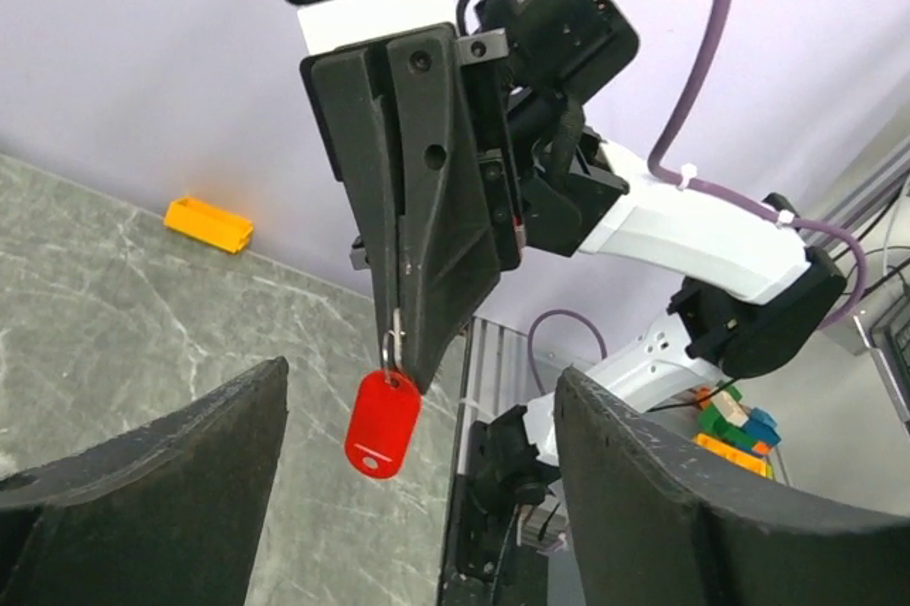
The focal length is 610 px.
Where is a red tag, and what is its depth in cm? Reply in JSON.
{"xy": [385, 405], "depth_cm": 20.2}
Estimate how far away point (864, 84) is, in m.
0.677
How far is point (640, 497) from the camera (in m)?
0.084
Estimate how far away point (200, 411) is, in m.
0.107
